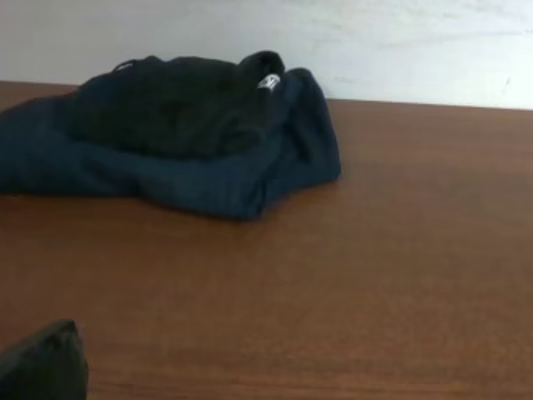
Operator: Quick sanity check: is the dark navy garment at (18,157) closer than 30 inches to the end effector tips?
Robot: Yes
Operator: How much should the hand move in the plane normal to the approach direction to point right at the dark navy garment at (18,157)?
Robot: Left 10.1 inches and down 4.2 inches
